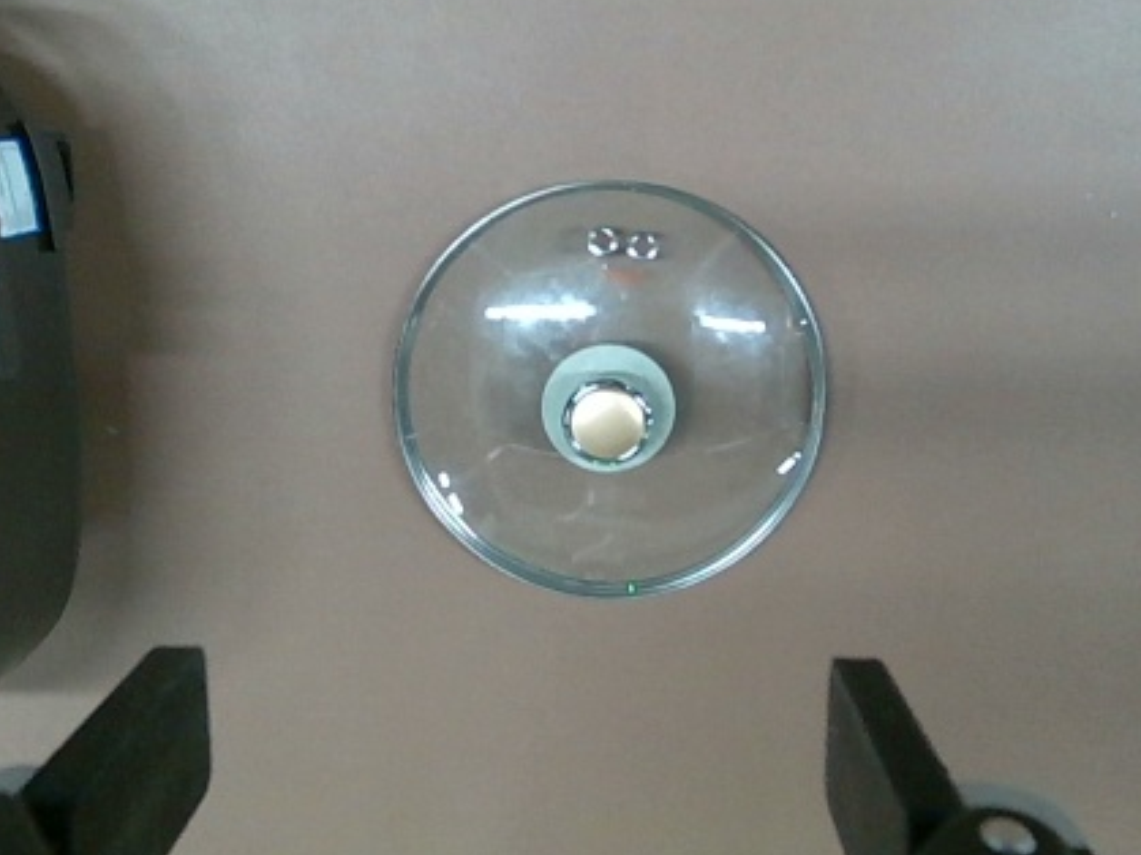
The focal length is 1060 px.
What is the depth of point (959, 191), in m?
0.572
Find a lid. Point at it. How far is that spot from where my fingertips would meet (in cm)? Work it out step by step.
Where the fingertips would meet: pixel (519, 715), depth ≈ 16.4 cm
Lid: pixel (611, 360), depth ≈ 55.8 cm
Forward = object depth - fingertip depth = 55.8 - 16.4 = 39.4 cm
Right of the fingertips ≈ 2.4 cm
Down from the fingertips ≈ -3.9 cm
Straight-line distance = √(forward² + right² + down²) = √(39.4² + 2.4² + (-3.9)²) = 39.7 cm
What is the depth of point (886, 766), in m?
0.121
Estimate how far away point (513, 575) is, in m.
0.618
